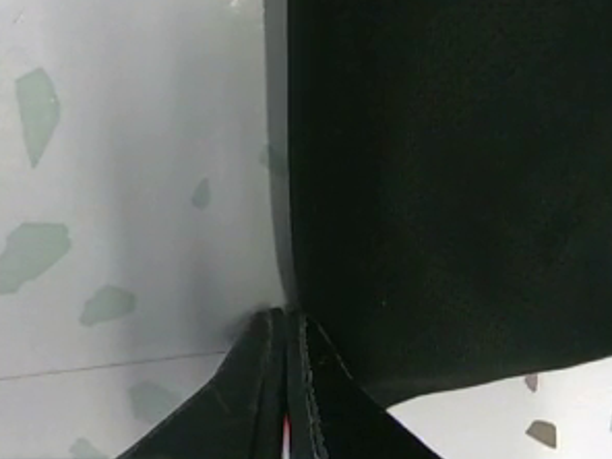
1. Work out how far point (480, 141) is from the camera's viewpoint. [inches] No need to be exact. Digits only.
6
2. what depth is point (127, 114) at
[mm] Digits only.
129
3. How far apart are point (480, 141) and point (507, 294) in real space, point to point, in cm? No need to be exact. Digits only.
3
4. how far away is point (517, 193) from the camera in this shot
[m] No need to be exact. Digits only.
0.15
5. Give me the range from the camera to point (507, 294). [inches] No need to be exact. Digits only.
6
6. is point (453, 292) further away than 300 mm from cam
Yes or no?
no
